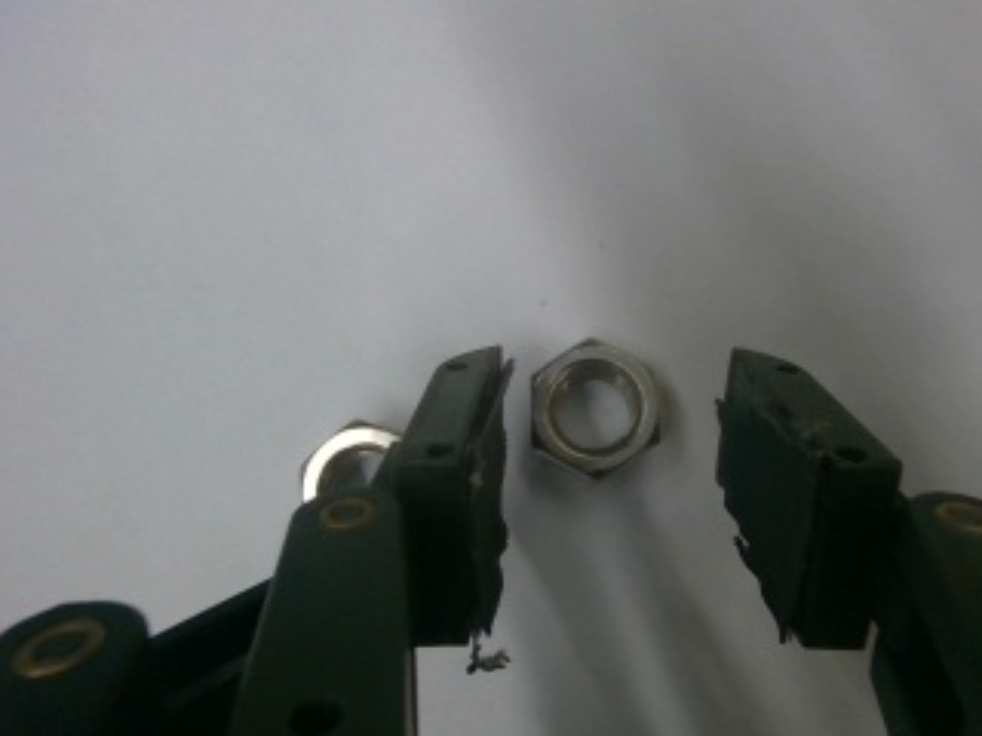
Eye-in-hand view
Looking at the picture, what's the actual width of the hex nut at (590,360)? -> 20 mm
How far does the camera sit from the hex nut at (590,360)? -> 111 mm
